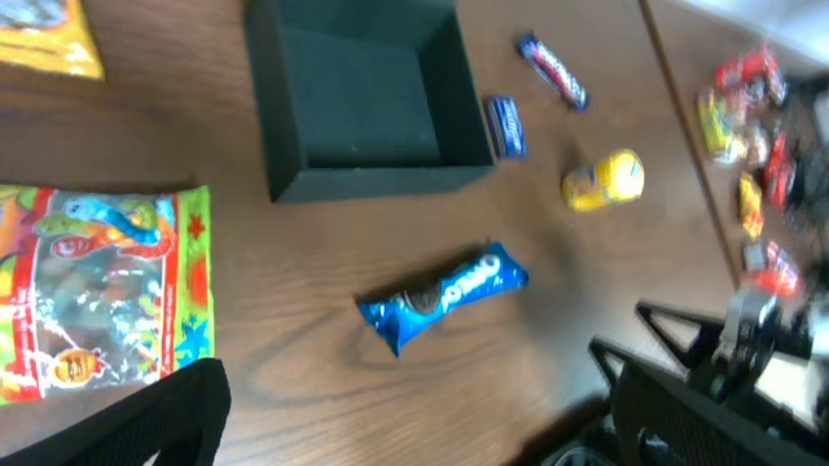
the blue snack packet near (404, 315) lateral offset from the jaws = 11 millimeters to the left
Euclidean distance to the Haribo packet near (108, 298) from fingertips = 259 millimeters
TCP advance needed to reach the blue snack packet near (404, 315) = 221 millimeters
